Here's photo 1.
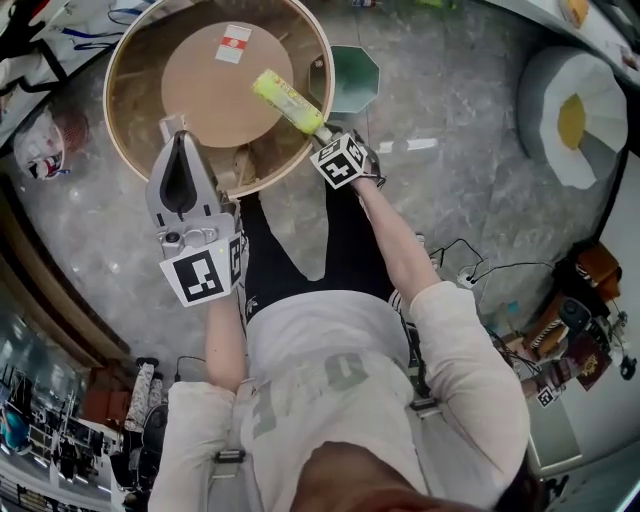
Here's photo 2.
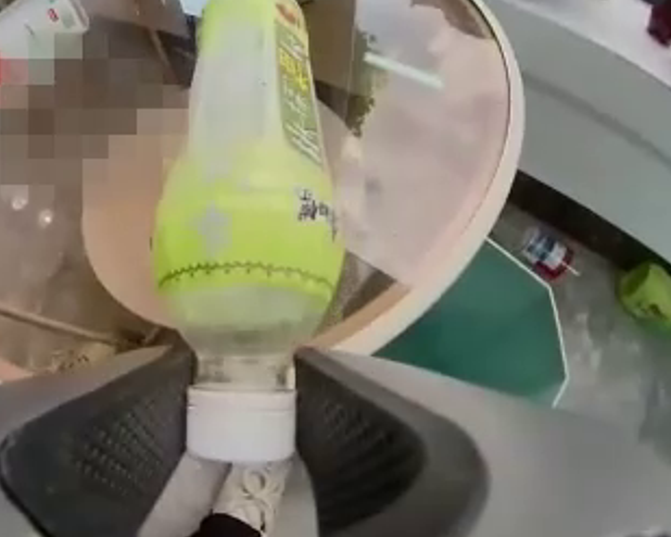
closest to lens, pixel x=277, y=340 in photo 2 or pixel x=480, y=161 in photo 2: pixel x=277, y=340 in photo 2
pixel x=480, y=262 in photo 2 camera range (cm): 36
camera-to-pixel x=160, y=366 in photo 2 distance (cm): 9
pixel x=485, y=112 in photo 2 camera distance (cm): 20
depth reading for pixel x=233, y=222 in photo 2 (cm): 10
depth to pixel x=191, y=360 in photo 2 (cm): 11
